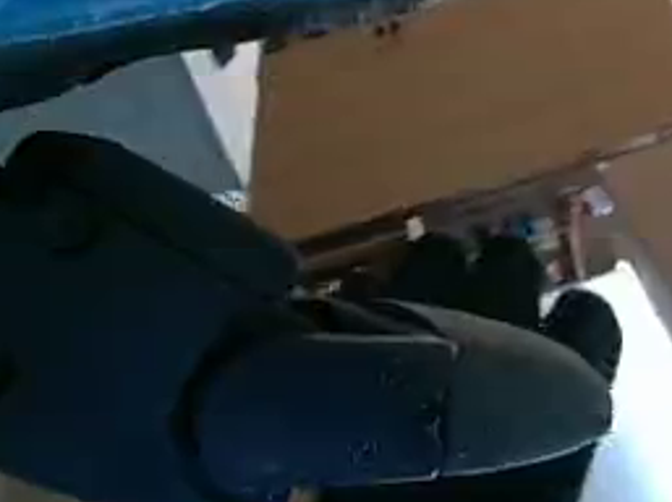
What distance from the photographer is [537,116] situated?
11.634ft

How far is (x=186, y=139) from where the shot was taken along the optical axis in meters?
1.046

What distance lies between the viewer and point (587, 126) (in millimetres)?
3429

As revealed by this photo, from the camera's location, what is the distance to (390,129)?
3.761 meters

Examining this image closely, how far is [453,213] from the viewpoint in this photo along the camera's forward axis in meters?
3.364
